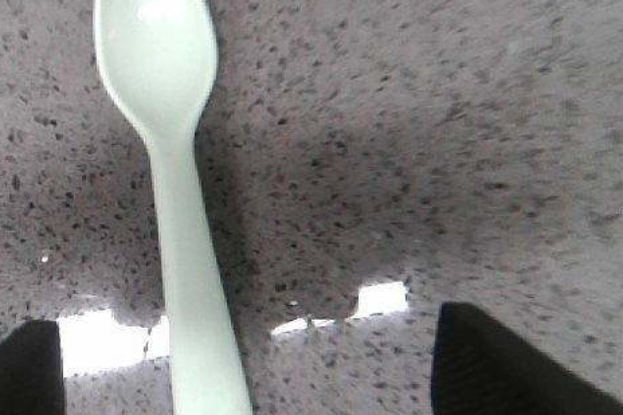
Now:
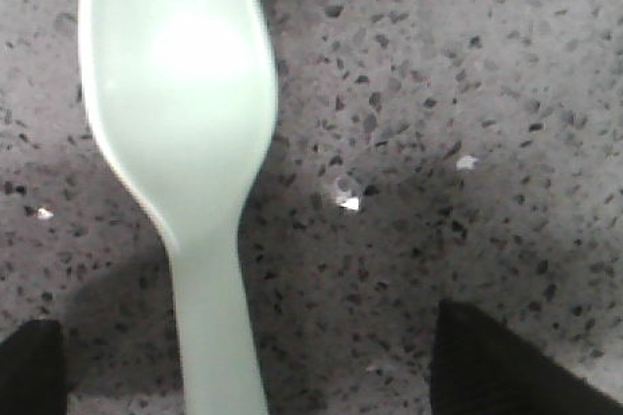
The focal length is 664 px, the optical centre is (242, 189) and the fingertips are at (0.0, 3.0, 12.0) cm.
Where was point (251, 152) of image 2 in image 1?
[201, 86]
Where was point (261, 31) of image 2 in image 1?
[204, 13]
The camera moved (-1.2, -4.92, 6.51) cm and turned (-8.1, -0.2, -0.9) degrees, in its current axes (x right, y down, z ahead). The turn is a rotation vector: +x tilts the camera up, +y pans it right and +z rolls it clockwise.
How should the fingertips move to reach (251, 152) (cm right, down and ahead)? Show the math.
Match in image 1: (201, 86)
Lens distortion: small
Corrected for the turn = (201, 86) rotated by (8.1, 0.2, 0.9) degrees = (204, -14)
Disparity in y = -14 - 152 = -166 px
Pixels from centre = -14 - 189 = -203 px
Depth = (focal length × move down - pixels from centre × move ahead) / disparity = (664 × (-4.92) - (-203) × 6.51) / (-166) = (-3266.88 - (-1321.53)) / (-166) = -1945.35 / (-166) = 11.7 cm
Right of the camera = (x - centre x) × depth / focal length = (251 - 242) × 11.7 / 664 = 0.2 cm
Down from the camera = (y - centre y) × depth / focal length = (152 - 189) × 11.7 / 664 = -0.7 cm
From the fingertips = (right, down, depth) - fingertips = (0.2, -0.7, 11.7) - (0.0, 3.0, 12.0) = (0.2, -3.7, -0.3) cm
Would closing now pinch that exact spot? no
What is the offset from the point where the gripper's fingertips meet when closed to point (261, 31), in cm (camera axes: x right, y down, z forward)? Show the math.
Match in image 1: (204, 13)
Lens distortion: small
Corrected for the turn = (204, 13) rotated by (8.1, 0.2, 0.9) degrees = (208, -93)
Disparity in y = -93 - 31 = -124 px
Pixels from centre = -93 - 189 = -282 px
Depth = (focal length × move down - pixels from centre × move ahead) / disparity = (664 × (-4.92) - (-282) × 6.51) / (-124) = (-3266.88 - (-1835.82)) / (-124) = -1431.06 / (-124) = 11.5 cm
Right of the camera = (x - centre x) × depth / focal length = (261 - 242) × 11.5 / 664 = 0.3 cm
Down from the camera = (y - centre y) × depth / focal length = (31 - 189) × 11.5 / 664 = -2.7 cm
From the fingertips = (right, down, depth) - fingertips = (0.3, -2.7, 11.5) - (0.0, 3.0, 12.0) = (0.3, -5.7, -0.5) cm
Would closing now pinch that exact spot? no
